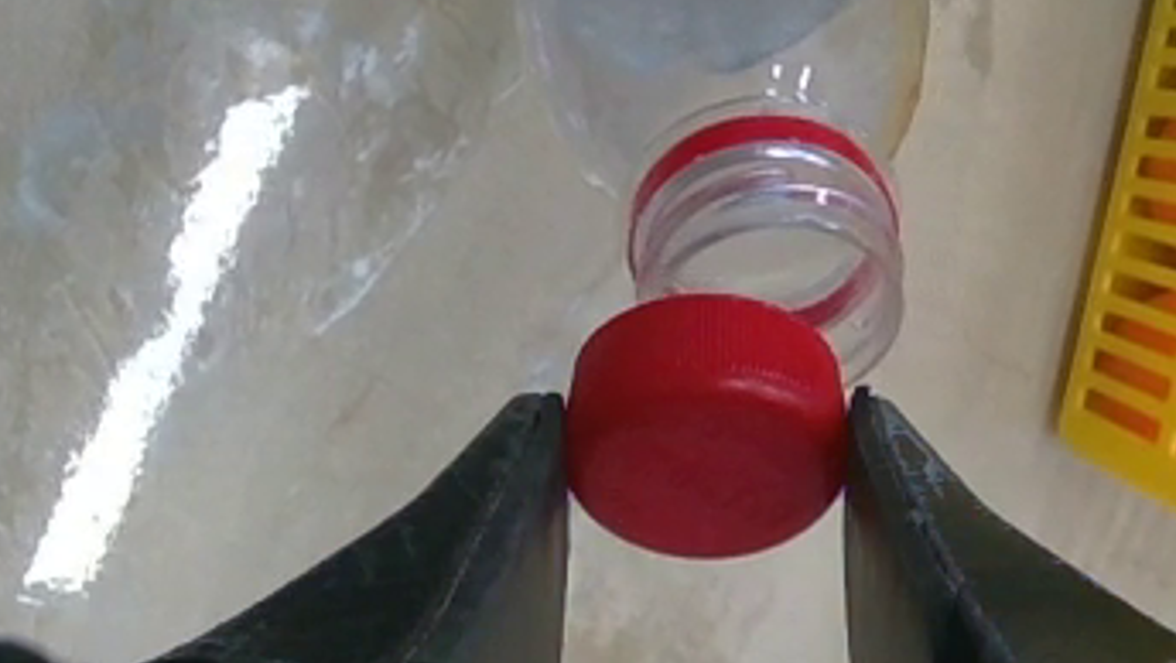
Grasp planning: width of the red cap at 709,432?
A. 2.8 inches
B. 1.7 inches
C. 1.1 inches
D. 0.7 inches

C. 1.1 inches

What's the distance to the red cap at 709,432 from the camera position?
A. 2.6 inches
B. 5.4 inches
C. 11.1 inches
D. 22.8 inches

B. 5.4 inches

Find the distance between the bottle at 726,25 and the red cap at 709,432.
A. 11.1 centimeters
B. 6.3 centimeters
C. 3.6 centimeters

B. 6.3 centimeters

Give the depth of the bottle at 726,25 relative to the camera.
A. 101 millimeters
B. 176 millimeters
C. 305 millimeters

B. 176 millimeters

